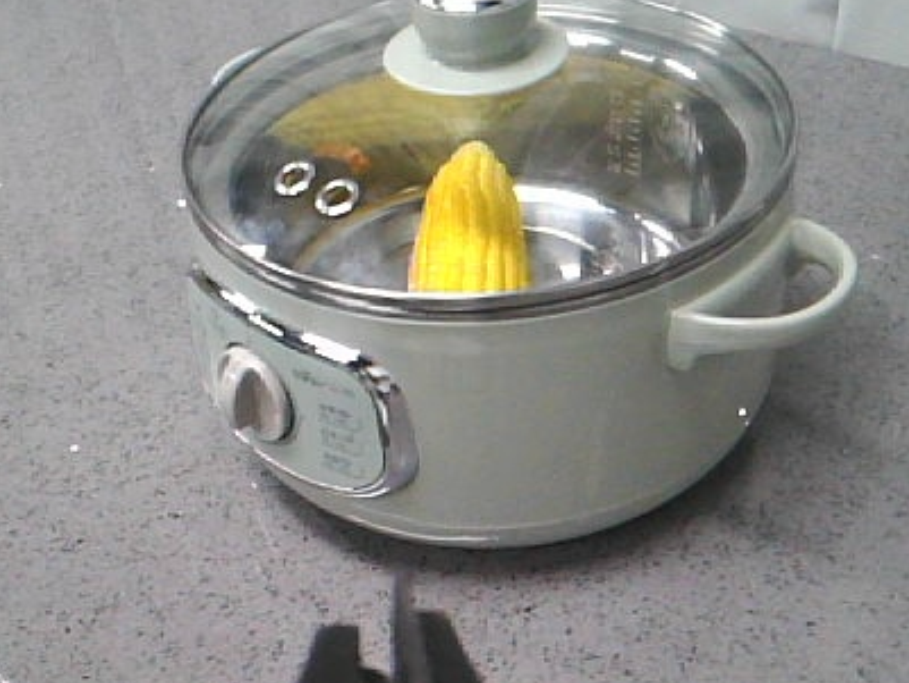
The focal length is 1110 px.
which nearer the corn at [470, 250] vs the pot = the pot
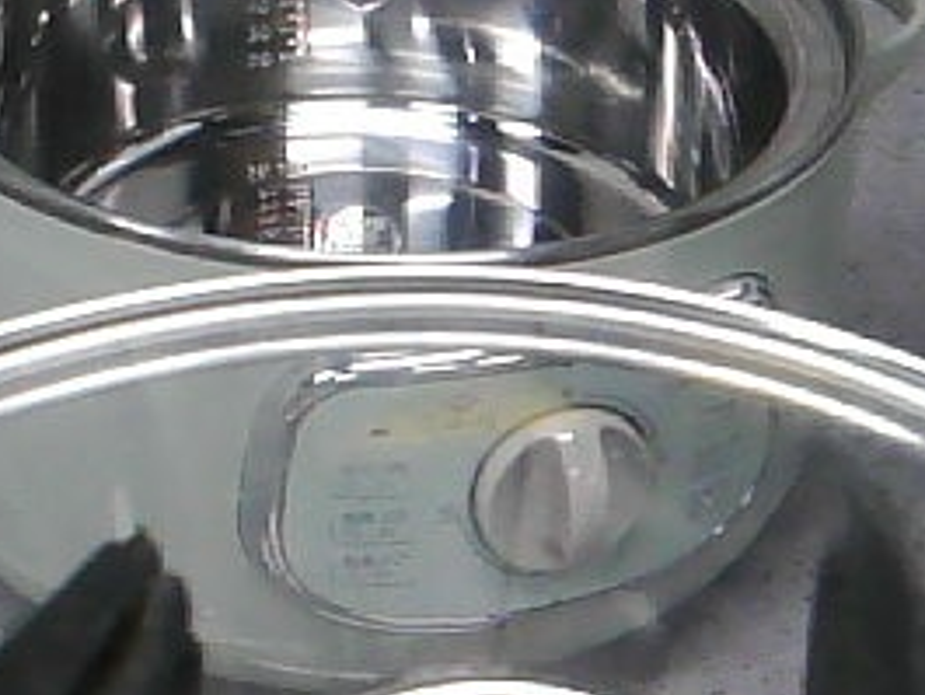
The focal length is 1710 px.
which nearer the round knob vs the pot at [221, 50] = the round knob
